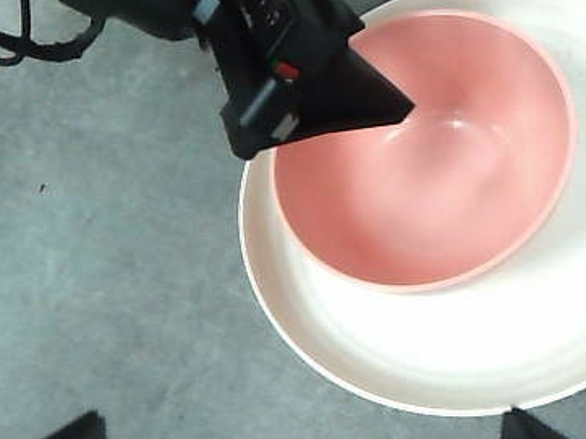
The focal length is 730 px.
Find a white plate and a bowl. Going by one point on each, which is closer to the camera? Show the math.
White plate: pixel (525, 334), depth: about 30.2 cm
Bowl: pixel (421, 203), depth: about 33.8 cm
Compare the depths: 30.2 < 33.8
Closer: white plate
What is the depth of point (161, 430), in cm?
34.5
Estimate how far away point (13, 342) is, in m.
0.39
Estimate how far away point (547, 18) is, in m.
0.34
